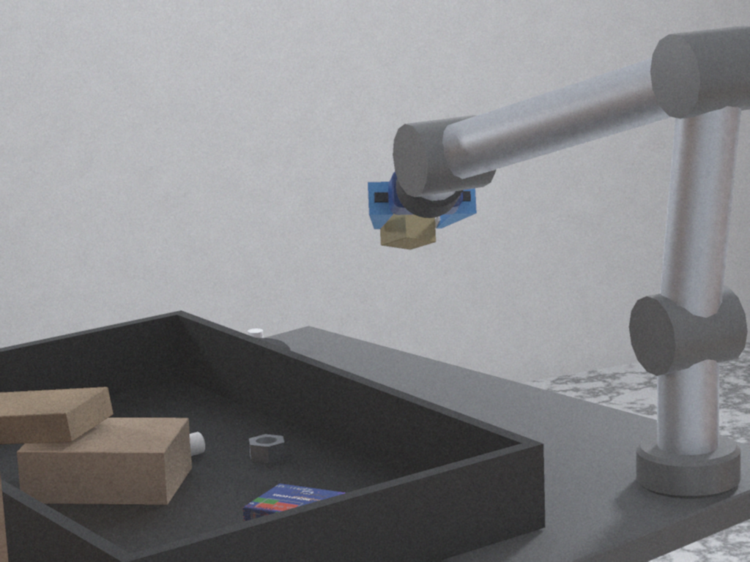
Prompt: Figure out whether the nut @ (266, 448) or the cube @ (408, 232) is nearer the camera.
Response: nut

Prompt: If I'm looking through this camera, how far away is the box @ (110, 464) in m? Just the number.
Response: 1.81

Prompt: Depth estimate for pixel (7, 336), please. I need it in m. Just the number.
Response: 4.63

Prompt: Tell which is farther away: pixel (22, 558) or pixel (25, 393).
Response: pixel (25, 393)

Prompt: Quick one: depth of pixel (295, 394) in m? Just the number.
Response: 2.00

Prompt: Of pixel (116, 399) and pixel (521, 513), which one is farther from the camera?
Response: pixel (116, 399)

